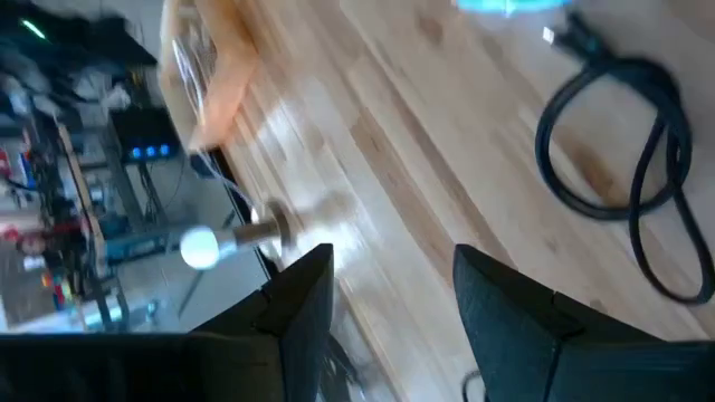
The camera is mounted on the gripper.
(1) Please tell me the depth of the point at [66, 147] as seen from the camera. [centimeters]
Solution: About 313cm
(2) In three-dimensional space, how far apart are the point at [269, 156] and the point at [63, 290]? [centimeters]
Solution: About 392cm
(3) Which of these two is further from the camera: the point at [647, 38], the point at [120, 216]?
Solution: The point at [120, 216]
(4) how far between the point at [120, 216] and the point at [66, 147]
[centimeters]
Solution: About 74cm
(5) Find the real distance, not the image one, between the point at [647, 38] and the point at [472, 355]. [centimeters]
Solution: About 31cm
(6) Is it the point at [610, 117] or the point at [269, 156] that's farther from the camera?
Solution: The point at [269, 156]
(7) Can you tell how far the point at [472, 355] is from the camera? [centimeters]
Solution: About 37cm
